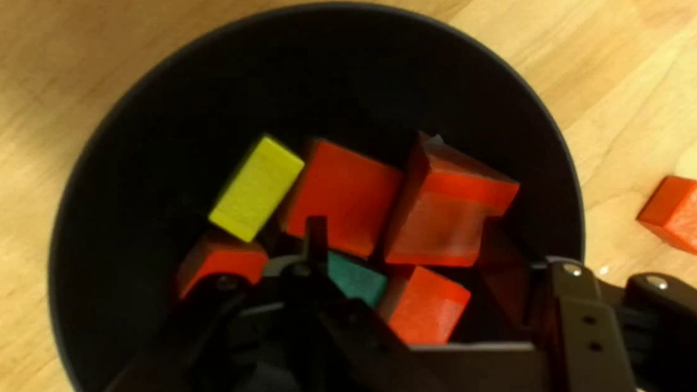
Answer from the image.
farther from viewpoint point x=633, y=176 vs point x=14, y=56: point x=633, y=176
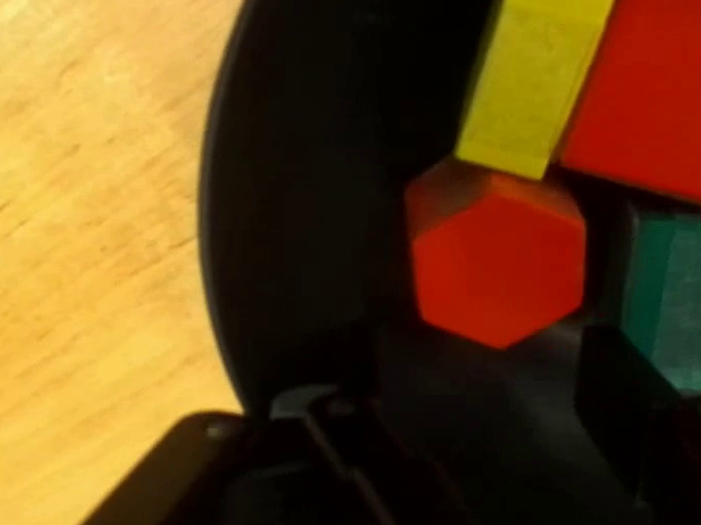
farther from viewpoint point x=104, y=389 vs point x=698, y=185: point x=104, y=389
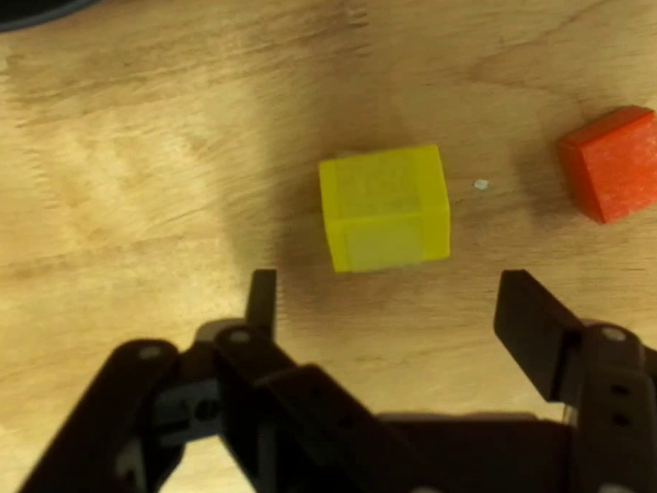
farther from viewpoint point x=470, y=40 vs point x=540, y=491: point x=470, y=40
